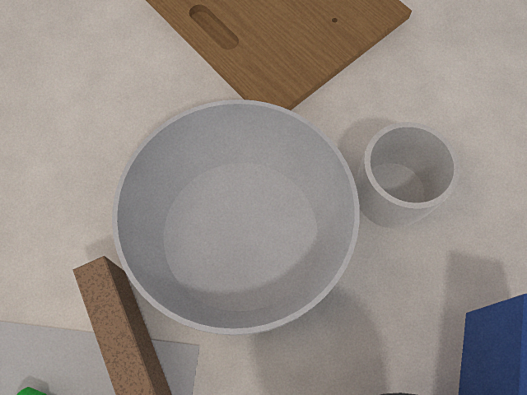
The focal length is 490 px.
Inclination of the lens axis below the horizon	70°
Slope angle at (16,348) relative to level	0°
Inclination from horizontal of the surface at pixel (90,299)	0°
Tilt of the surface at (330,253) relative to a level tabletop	67°
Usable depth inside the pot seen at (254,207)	4.8 cm
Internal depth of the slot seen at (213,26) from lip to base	0.7 cm
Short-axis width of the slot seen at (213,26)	1.4 cm
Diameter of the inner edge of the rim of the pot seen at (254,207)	12.1 cm
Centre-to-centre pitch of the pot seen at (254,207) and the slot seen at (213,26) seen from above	15.0 cm
